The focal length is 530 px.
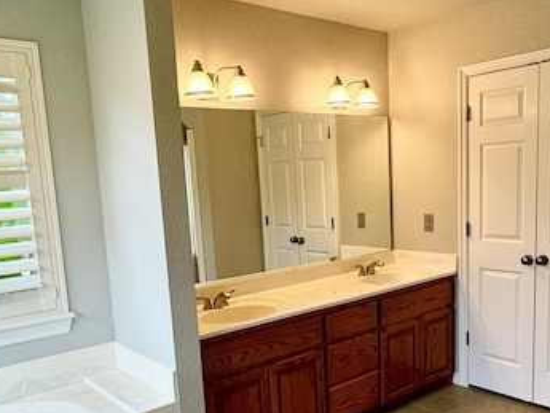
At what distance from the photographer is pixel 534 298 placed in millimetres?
3128

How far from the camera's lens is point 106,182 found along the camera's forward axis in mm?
2578

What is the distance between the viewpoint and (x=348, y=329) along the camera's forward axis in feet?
9.55

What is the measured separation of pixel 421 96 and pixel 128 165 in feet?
7.12

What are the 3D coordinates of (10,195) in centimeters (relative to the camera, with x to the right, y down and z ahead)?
(-113, -4, 240)

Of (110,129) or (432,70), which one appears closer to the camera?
(110,129)

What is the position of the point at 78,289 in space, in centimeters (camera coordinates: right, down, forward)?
(-93, 40, 257)

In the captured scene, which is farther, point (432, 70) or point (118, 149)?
point (432, 70)

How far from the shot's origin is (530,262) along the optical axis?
123 inches

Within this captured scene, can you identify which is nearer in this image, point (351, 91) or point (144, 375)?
point (144, 375)

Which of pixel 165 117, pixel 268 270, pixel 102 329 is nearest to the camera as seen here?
pixel 165 117

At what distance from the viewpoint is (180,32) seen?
9.53ft

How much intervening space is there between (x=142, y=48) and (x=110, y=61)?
0.32 metres

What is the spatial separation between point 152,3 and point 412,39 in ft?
6.96

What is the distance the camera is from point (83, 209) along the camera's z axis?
2.59 meters

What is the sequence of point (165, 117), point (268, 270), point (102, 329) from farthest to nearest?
point (268, 270)
point (102, 329)
point (165, 117)

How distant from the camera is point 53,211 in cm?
250

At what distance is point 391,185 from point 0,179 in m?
2.53

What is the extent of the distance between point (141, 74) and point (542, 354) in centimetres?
275

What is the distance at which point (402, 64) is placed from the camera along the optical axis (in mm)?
3798

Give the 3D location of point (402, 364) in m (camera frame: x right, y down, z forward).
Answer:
(0.80, 0.99, 3.22)

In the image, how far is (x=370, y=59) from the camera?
378 centimetres

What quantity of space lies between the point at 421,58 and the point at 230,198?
5.49 ft
